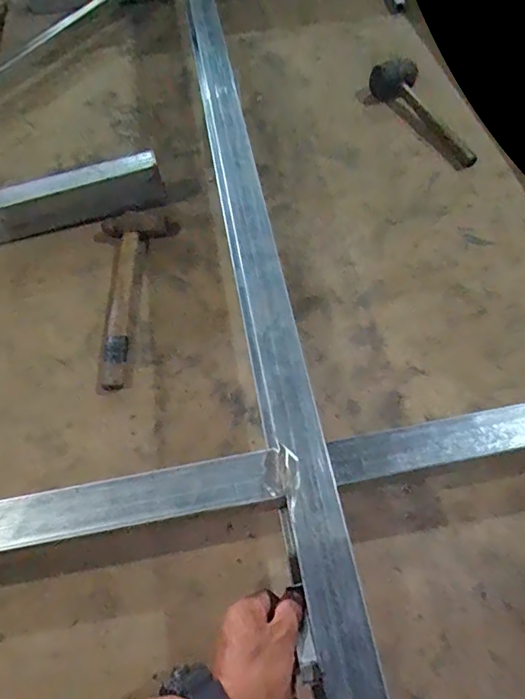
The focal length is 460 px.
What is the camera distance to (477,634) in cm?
53.8

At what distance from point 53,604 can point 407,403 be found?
21.29 inches

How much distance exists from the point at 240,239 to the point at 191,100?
61.3 centimetres

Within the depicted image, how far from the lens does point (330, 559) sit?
41.8cm

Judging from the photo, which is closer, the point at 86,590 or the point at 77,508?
the point at 77,508

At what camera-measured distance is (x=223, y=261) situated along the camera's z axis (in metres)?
0.827

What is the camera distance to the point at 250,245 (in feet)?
2.051

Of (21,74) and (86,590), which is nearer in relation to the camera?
(86,590)

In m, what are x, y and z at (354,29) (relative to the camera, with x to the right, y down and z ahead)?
(0.249, -0.870, 1.259)

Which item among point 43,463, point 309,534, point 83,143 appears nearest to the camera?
point 309,534

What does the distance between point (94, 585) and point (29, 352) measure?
1.253 feet

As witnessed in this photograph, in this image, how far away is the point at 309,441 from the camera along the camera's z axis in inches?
18.73

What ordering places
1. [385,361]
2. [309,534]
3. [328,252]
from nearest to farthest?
[309,534], [385,361], [328,252]

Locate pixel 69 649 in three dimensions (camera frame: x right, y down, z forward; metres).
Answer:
(-0.229, 0.356, 0.551)

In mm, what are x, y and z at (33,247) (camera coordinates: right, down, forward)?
(-434, -194, 878)

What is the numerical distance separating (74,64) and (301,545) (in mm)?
1363

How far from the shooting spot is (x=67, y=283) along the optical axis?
83.6 cm

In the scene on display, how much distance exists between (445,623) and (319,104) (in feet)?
3.462

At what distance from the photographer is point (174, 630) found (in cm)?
54.7

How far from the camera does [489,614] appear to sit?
54.6cm

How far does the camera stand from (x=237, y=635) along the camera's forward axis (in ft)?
1.253

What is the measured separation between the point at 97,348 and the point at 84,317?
64 millimetres

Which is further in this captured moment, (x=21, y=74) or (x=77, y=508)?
(x=21, y=74)
